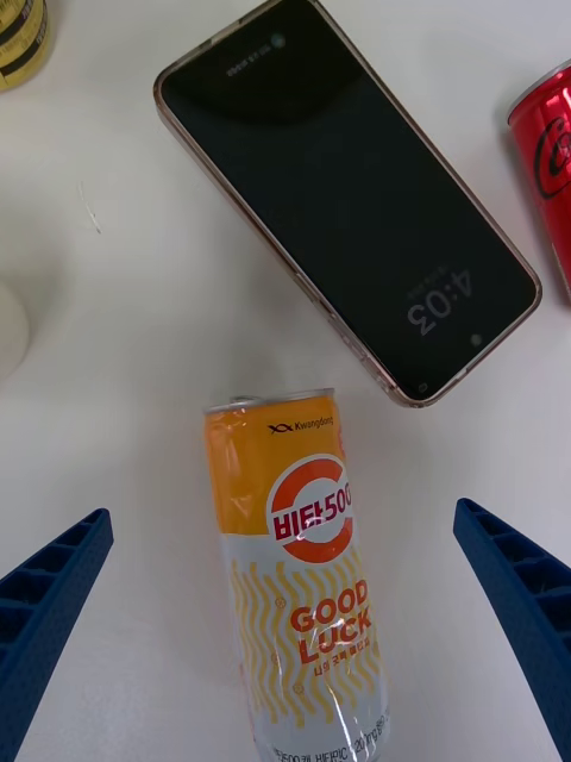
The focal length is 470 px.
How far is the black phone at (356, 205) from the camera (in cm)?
18.2
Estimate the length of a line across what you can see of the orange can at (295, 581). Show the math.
Physical size ≈ 4.8 cm
Opposite edges: (231, 593), (362, 570)
Apparent size = √((362 - 231)² + (593 - 570)²) = 133 px
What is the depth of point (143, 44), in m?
0.213
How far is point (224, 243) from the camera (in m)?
0.212
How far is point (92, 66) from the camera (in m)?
0.209
